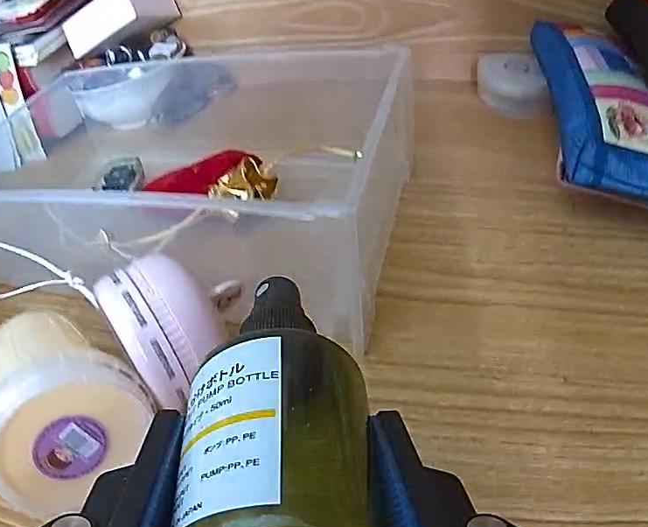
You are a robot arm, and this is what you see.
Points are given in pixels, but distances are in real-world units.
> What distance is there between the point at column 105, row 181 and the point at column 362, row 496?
310 millimeters
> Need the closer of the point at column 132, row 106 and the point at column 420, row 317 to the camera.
the point at column 420, row 317
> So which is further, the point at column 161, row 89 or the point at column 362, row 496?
the point at column 161, row 89
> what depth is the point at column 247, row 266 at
218 millimeters
